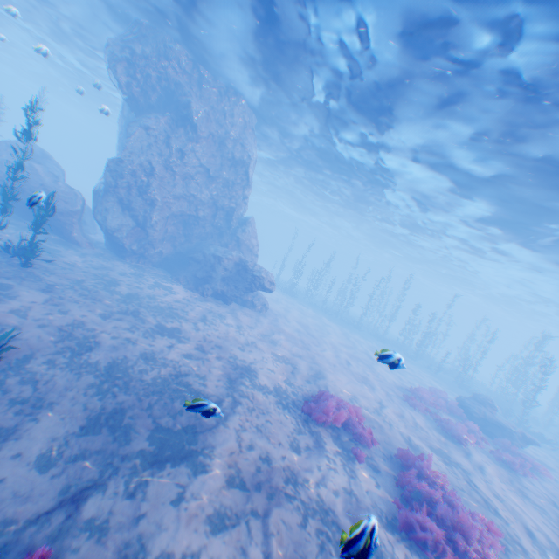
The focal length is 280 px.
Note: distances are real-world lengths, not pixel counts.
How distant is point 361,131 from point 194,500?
17904 millimetres

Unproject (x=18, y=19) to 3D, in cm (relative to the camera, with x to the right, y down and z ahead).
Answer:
(-2243, -2236, 2405)

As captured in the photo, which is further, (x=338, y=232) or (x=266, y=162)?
(x=338, y=232)

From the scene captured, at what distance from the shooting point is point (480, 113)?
35.8ft

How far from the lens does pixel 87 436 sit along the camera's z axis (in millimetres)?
5641

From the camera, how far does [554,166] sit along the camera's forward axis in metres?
11.9

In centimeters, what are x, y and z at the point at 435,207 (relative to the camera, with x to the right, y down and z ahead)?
(1216, -562, 2180)

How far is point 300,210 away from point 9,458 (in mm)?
50088

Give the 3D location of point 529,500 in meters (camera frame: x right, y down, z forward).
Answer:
(9.67, 8.53, 10.80)

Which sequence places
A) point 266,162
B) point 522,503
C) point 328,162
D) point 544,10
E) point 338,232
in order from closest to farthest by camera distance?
point 544,10 < point 522,503 < point 328,162 < point 266,162 < point 338,232

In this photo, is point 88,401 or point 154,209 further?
point 154,209

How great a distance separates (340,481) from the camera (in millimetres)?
6977

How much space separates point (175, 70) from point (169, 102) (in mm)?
1806

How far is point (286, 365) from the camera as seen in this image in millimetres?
12555

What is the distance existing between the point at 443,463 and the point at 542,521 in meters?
3.43

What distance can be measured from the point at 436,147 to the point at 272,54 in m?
9.31

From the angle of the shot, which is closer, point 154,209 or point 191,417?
point 191,417

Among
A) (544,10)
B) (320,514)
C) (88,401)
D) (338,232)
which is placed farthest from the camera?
(338,232)

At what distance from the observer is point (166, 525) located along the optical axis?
181 inches

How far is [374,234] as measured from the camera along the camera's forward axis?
42188mm

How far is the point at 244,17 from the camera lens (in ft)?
38.6

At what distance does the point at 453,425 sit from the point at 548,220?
1292 cm

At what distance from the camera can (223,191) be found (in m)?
19.4
